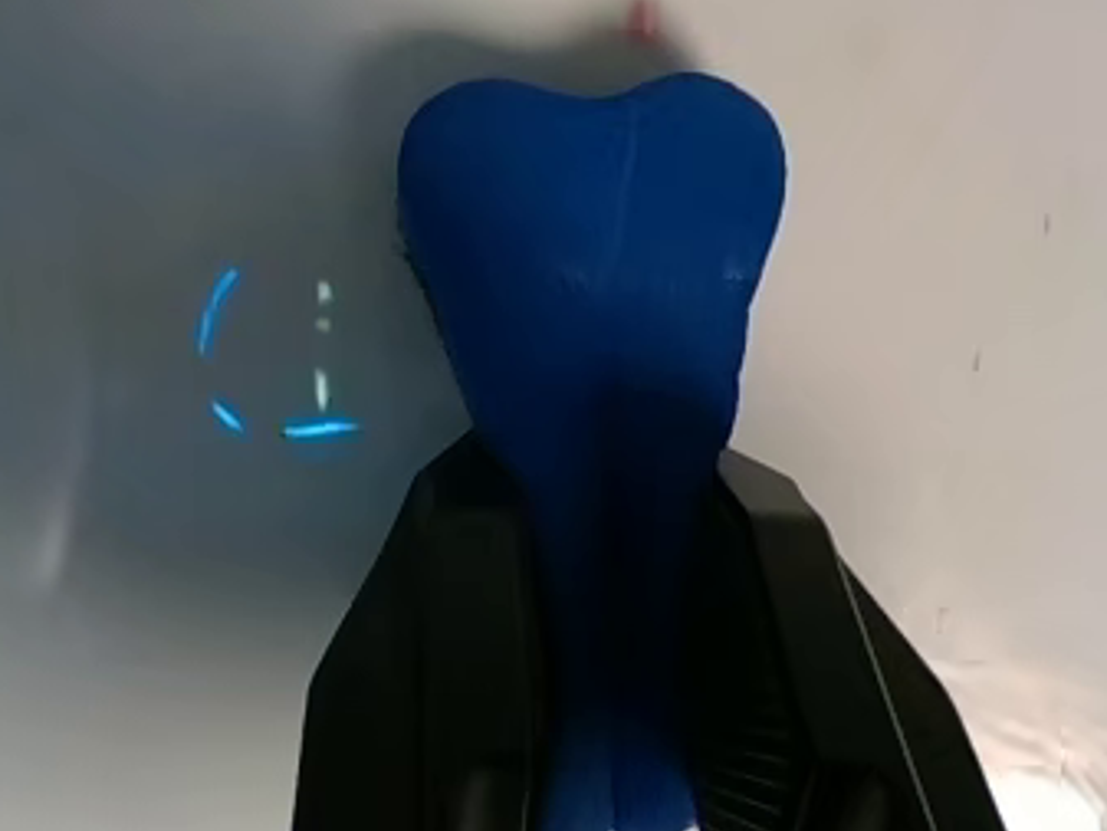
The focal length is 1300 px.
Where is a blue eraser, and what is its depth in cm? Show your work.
Location: (592, 234)
Endpoints: (588, 100), (613, 828)
Size in the image = √((613 - 588)² + (828 - 100)²) = 728 px
Actual size ≈ 7.0 cm
Distance = focal length · actual size / size in the image = 1300 · 7.0 / 728 = 12.5 cm
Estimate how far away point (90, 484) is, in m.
0.14
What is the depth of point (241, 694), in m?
0.15
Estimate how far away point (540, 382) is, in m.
0.12
